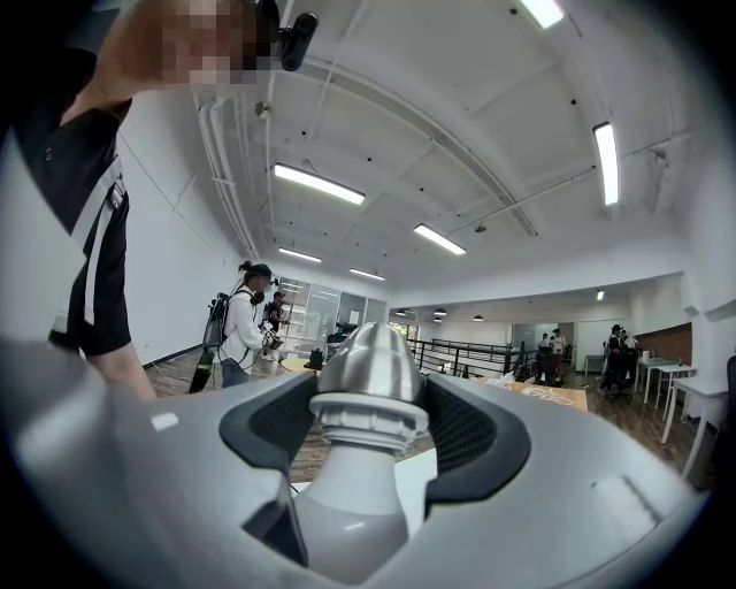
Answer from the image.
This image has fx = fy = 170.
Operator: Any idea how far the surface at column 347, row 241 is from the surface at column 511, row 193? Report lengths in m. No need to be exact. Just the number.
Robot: 4.3
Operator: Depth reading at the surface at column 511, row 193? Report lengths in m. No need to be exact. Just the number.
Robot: 2.1
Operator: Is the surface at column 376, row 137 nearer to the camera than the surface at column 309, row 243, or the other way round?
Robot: surface at column 376, row 137
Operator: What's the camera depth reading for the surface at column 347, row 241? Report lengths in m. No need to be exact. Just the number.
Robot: 5.2
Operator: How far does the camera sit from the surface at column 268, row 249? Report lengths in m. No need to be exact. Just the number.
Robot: 5.2
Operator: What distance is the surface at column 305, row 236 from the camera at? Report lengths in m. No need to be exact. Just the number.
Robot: 5.1
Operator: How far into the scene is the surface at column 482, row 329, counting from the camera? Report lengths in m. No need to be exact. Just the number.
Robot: 5.5
